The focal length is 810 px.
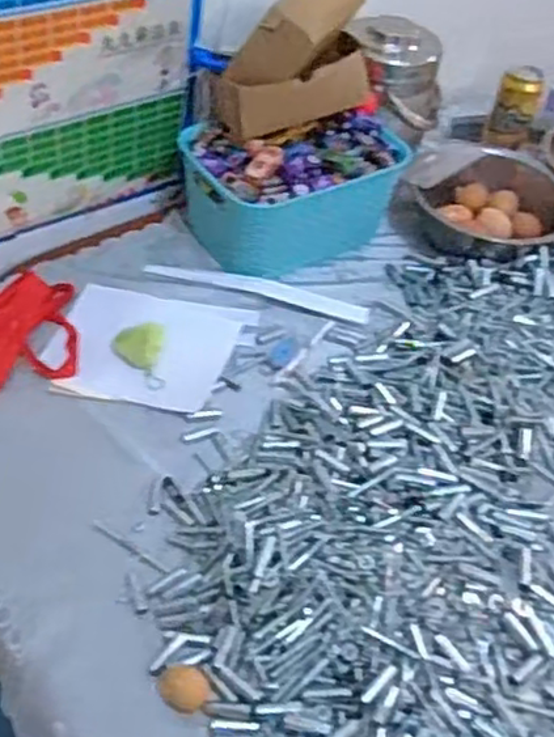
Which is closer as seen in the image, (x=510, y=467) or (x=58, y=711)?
(x=58, y=711)

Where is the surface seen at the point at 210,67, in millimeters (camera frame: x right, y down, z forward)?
(-85, -384, 999)

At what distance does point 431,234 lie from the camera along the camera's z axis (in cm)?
114.2

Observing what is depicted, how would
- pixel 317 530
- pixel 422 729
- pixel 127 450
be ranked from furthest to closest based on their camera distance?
1. pixel 127 450
2. pixel 317 530
3. pixel 422 729

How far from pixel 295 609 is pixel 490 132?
882 millimetres

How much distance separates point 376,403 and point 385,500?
0.129 m

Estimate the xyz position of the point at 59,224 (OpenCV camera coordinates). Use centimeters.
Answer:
(-29.4, -19.4, 106.7)

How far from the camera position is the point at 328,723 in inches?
27.53

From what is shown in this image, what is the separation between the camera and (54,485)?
83.8 centimetres

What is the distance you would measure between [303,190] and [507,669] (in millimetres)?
569

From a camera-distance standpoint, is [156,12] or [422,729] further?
[156,12]

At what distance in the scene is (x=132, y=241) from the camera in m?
1.112

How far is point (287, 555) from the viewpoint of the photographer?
0.772 m

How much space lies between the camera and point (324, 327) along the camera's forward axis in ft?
3.383

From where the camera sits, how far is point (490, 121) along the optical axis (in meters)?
1.295

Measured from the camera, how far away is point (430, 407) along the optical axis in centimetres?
92.7

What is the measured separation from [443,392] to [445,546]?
7.74 inches

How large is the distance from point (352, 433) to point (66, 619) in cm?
34.6

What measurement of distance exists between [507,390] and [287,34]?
19.13 inches

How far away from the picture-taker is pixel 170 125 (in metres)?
1.084

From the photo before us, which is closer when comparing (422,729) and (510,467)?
(422,729)

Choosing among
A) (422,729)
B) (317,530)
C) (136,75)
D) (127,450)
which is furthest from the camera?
(136,75)

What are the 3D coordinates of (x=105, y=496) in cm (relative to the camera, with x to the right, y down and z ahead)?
(-17.6, 13.0, 83.6)
